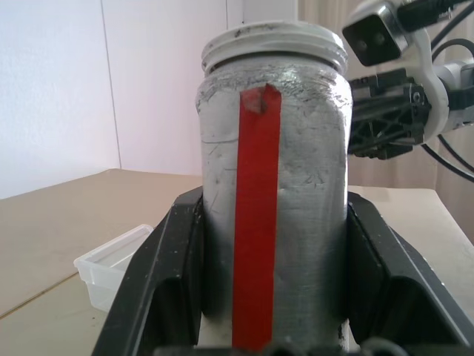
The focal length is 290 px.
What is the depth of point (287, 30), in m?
0.066
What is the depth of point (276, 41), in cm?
6.6
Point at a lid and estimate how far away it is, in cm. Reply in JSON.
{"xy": [275, 36], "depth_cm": 6.6}
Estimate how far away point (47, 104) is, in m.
0.655
